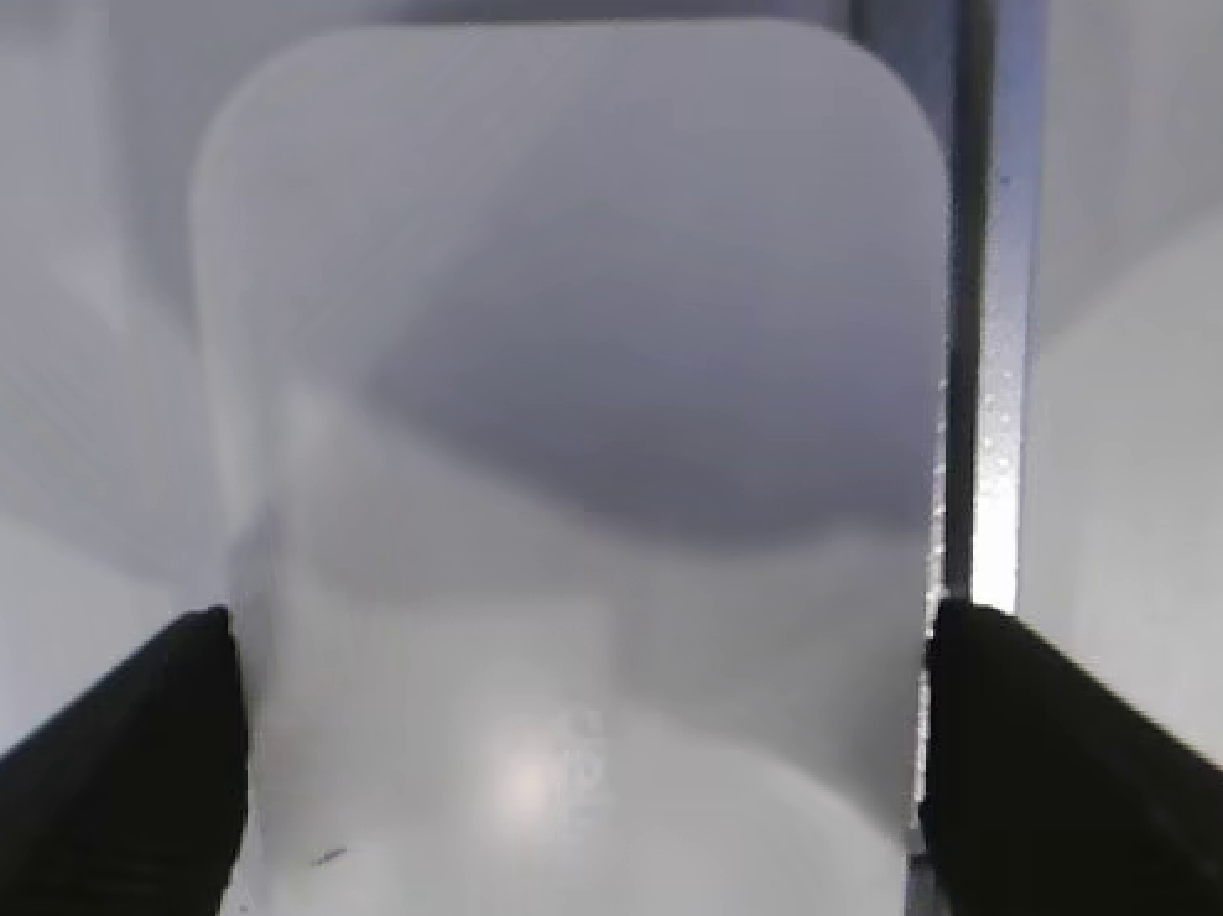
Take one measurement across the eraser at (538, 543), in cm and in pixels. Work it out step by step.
Real size ≈ 6.2 cm
Edge pixels: (231, 543), (929, 543)
Apparent size = 929 - 231 = 698 px
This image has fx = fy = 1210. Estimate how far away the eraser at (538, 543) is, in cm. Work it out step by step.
Depth = focal length · real size / apparent size = 1210 · 6.2 / 698 = 10.7 cm
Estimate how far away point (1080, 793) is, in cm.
8.8
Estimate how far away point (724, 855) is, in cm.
11.7
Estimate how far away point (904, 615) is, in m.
0.109
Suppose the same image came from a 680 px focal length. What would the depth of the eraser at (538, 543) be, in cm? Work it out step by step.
Depth = focal length · real size / apparent size = 680 · 6.2 / 698 = 6.0 cm
